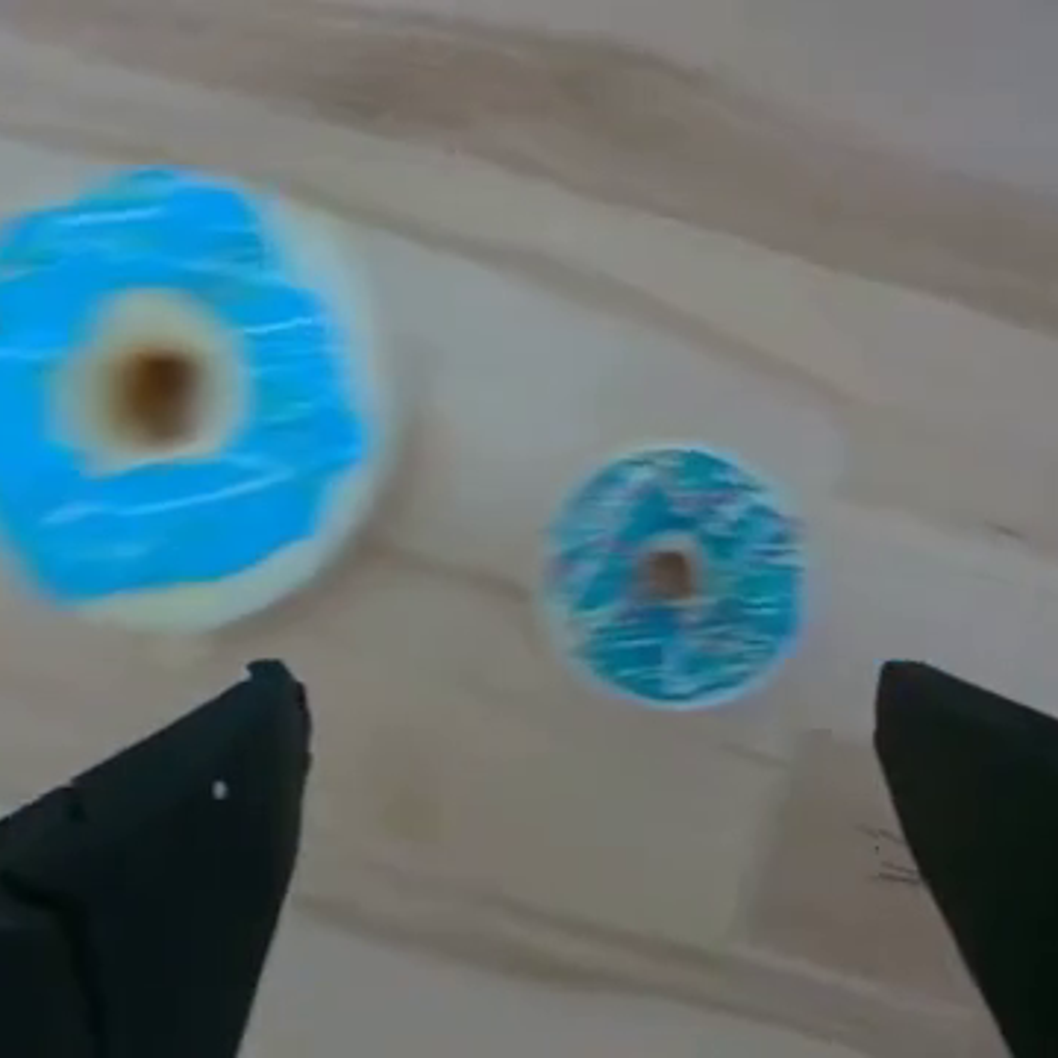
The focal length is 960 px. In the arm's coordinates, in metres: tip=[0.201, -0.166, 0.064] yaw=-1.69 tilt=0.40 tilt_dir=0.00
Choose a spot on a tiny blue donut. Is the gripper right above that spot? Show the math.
Tiny blue donut: pixel (671, 574)
Going straight down, the gripper lands at: (580, 657)
Gap right in the picture ≈ 0.016 m
Gap up in the picture ≈ 0.015 m
Picture right, in the arm's axes = (cos(yaw), sin(yaw)) = (cos(-1.69), sin(-1.69)) = (-0.119, -0.993)
Picture up, in the arm's axes = (-sin(yaw), cos(yaw)) = (0.993, -0.119)
Move = gap right × picture right + gap up × picture up = 0.016 × (-0.119, -0.993) + 0.015 × (0.993, -0.119) = (0.013, -0.018) m
New position = tip + move = (0.201, -0.166) + (0.013, -0.018) = (0.214, -0.184) m
Length of the move = √(0.013² + (-0.018)²) = 0.022 m
Lined up (within 0.02 m)? 0.022 ≥ 0.02, so no
